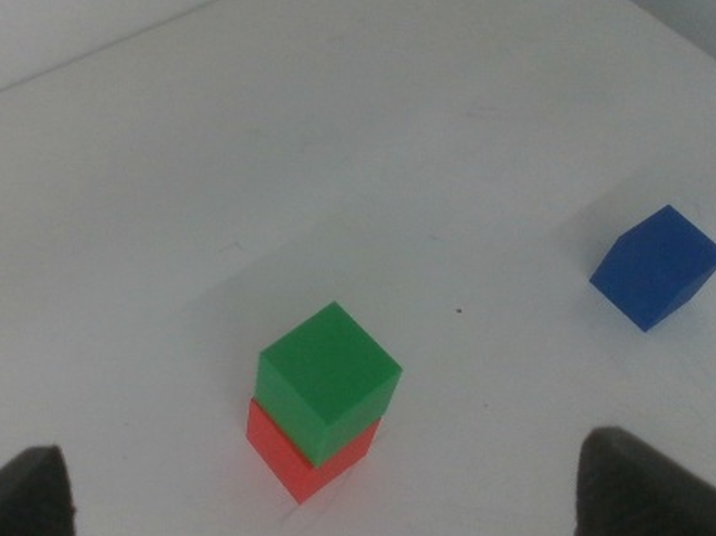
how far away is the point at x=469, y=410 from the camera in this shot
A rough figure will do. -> Approx. 20 inches
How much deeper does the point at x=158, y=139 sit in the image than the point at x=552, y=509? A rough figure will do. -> Approx. 6 inches
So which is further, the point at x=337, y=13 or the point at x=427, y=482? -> The point at x=337, y=13
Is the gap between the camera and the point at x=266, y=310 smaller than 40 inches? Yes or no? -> Yes
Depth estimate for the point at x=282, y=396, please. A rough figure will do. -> Approx. 16 inches
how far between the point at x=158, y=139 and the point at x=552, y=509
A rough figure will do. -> Approx. 15 inches
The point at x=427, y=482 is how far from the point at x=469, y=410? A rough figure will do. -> Approx. 2 inches
